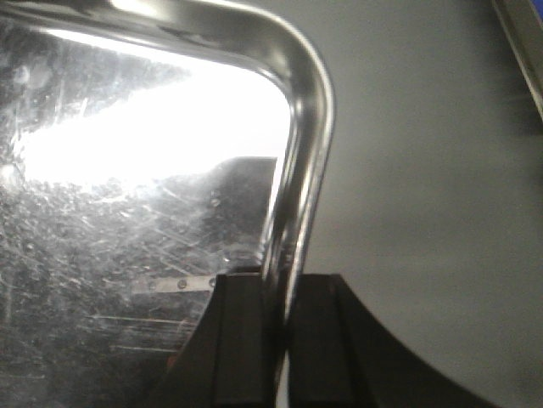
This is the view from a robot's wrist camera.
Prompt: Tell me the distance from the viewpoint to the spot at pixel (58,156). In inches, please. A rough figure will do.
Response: approximately 6 in

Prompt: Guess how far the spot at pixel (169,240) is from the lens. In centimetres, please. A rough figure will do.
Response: approximately 14 cm

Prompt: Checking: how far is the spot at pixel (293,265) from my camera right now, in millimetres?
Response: approximately 112 mm

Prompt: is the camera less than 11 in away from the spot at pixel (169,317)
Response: yes

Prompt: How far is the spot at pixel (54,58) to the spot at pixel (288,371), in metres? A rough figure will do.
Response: approximately 0.12 m

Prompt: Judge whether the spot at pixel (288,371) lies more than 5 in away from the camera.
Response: no

